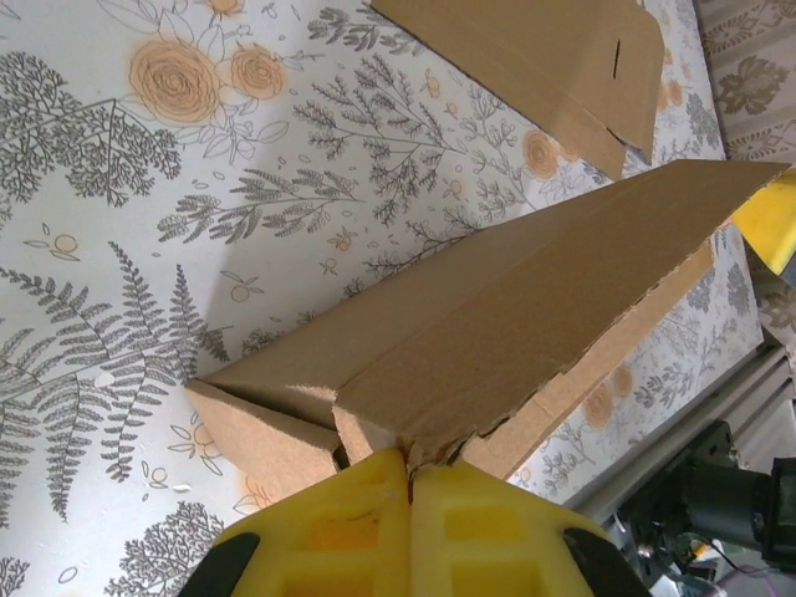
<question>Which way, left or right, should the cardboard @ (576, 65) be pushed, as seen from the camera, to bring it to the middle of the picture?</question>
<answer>left</answer>
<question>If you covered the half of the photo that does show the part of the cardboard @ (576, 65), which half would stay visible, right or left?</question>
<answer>left</answer>
